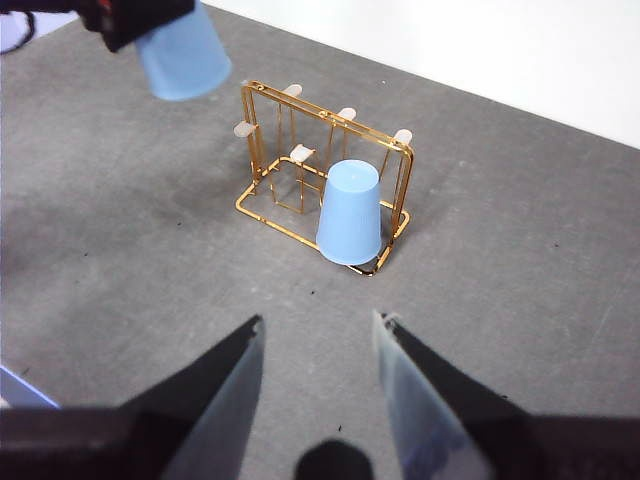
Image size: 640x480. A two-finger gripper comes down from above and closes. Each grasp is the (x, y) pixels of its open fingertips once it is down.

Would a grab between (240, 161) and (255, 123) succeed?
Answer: Yes

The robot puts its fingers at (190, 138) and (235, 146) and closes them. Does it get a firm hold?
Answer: No

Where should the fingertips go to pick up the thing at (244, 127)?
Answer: [[230, 134], [273, 144]]

